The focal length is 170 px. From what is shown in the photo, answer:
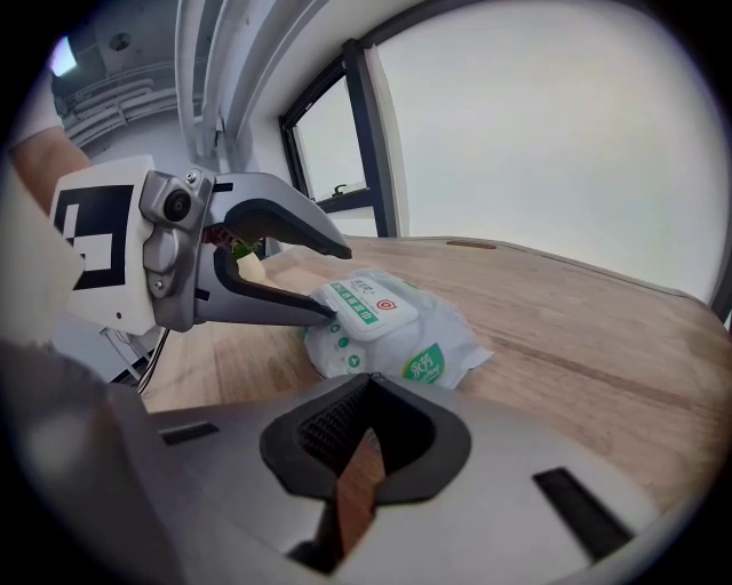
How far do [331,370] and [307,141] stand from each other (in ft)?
5.217

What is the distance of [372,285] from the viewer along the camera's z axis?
180 millimetres

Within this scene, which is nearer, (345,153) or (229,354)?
(229,354)

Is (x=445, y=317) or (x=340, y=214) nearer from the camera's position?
(x=445, y=317)

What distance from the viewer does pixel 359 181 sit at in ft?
3.172

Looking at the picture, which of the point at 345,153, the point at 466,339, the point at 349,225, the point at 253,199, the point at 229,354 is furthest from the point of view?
the point at 349,225

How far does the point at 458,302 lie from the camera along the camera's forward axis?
206 millimetres

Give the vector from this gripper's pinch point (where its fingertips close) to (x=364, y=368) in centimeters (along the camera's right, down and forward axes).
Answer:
(0.2, 0.5, 1.4)

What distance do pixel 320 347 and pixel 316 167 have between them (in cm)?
147.6

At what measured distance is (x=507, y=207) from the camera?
1.749 ft

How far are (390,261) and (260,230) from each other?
0.277 meters

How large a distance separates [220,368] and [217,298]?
14.5 cm

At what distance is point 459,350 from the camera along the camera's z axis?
4.41 inches

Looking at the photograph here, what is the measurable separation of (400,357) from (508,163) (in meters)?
0.775

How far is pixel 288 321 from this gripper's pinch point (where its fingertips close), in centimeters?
6.0

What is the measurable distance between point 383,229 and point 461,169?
46.8cm

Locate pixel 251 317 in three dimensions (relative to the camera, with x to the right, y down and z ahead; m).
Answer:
(-0.079, 0.018, 0.101)

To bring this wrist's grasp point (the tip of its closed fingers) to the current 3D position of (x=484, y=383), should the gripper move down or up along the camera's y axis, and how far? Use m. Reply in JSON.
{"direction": "down", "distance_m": 0.021}

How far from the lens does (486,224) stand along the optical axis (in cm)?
62.6

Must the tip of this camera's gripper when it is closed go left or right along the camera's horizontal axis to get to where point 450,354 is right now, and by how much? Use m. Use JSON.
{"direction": "right", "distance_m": 0.062}

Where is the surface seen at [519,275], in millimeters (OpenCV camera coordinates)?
(239, -22, 227)

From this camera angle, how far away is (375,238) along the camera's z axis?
592mm

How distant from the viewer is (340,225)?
49.47 inches

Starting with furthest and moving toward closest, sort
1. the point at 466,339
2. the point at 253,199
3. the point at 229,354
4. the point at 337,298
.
the point at 229,354
the point at 337,298
the point at 466,339
the point at 253,199

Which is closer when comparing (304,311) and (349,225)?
(304,311)

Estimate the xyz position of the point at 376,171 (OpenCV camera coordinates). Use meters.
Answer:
(0.030, -0.570, 0.746)

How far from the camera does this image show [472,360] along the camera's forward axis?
0.364ft
